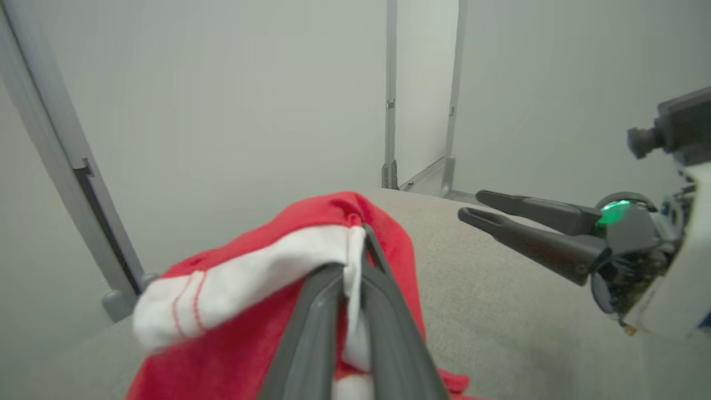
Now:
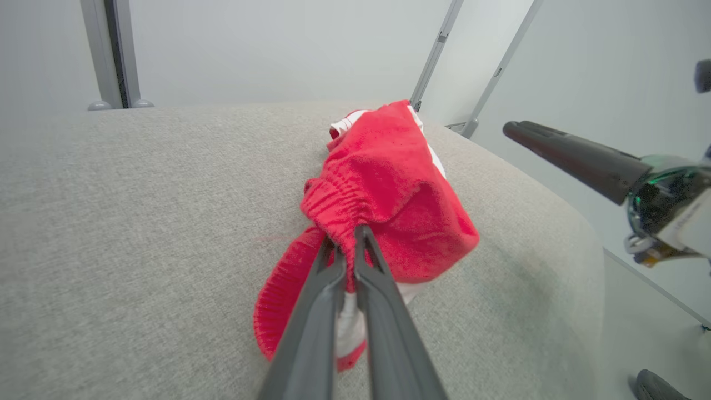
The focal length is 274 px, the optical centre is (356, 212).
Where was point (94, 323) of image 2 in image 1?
out of view
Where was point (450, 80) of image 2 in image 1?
[413, 133]
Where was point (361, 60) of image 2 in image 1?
[327, 154]
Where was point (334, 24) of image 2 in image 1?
[293, 139]
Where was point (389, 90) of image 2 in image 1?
[361, 165]
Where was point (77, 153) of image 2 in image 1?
out of view
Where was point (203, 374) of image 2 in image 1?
out of view
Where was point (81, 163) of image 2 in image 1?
out of view
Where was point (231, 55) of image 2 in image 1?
[212, 203]
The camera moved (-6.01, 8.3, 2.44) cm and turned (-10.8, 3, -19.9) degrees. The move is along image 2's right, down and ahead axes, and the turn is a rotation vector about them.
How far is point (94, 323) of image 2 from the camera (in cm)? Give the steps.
In image 1: out of view, so can't triangulate
Depth by eye: about 11.5 cm
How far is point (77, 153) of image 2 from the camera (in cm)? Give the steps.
In image 1: out of view, so can't triangulate
Depth by eye: about 19.2 cm
